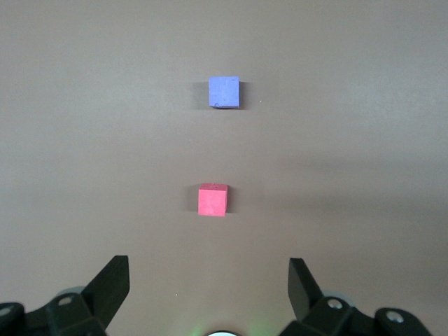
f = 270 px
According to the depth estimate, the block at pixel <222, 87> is 22 in from the camera.
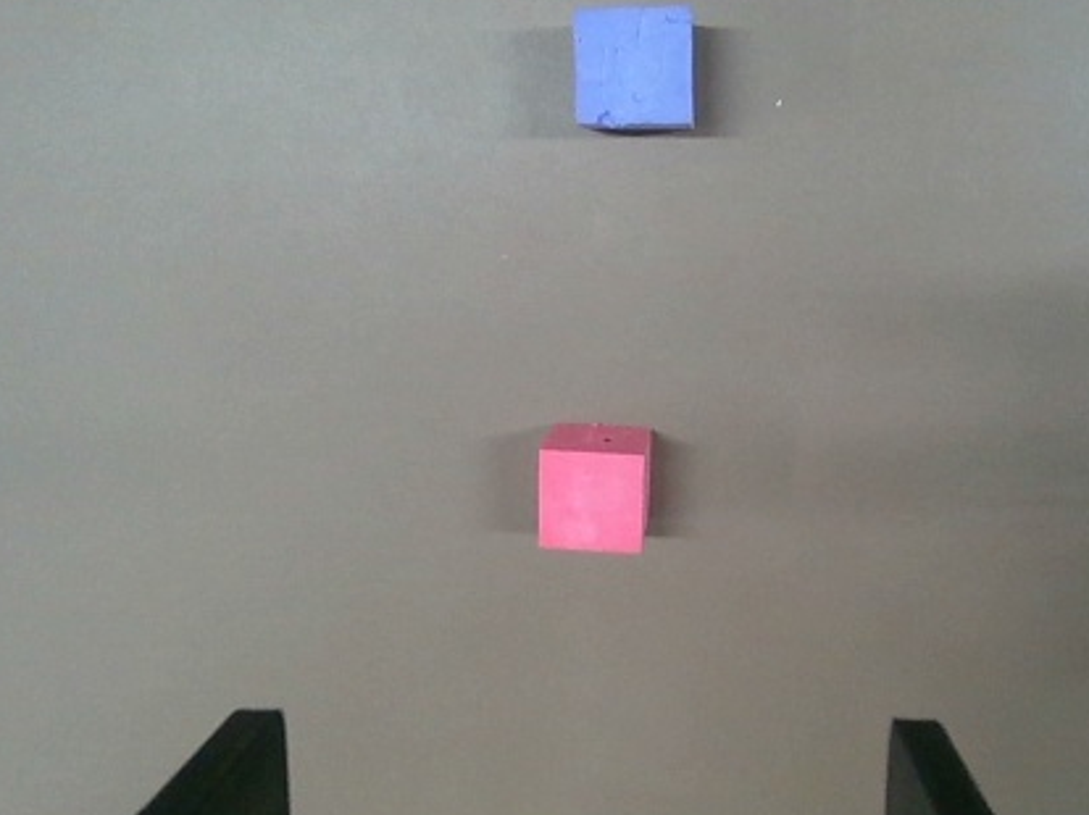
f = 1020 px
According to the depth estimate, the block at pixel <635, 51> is 21 in from the camera.
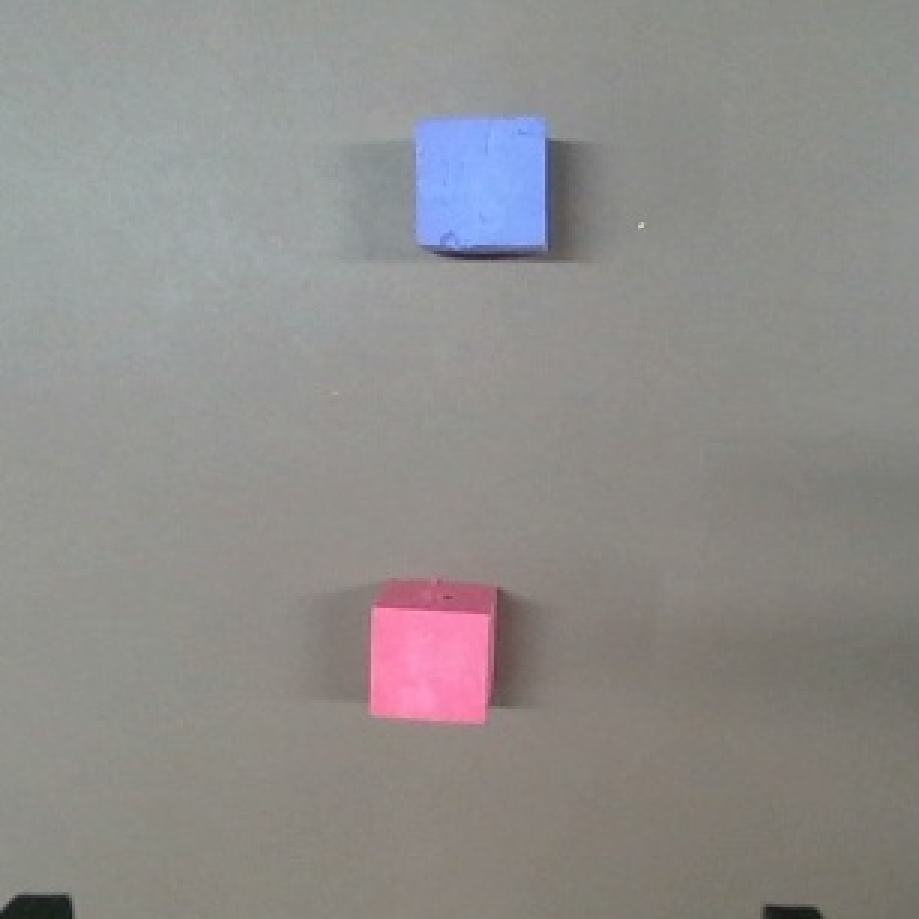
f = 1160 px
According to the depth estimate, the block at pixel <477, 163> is 21 in from the camera.
